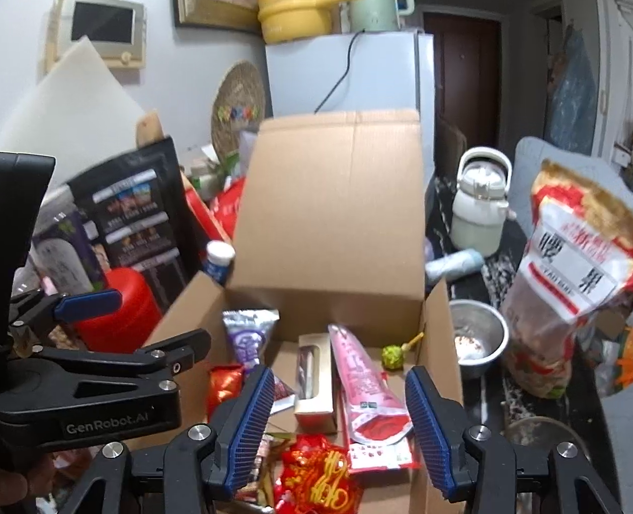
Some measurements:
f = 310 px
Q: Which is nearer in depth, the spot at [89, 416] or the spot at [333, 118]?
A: the spot at [89, 416]
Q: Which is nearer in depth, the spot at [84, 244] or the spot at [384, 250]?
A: the spot at [84, 244]
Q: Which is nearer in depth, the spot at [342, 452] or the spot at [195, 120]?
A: the spot at [342, 452]
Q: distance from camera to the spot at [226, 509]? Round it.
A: ~0.20 meters
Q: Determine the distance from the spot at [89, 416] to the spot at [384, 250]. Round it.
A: ~0.31 meters
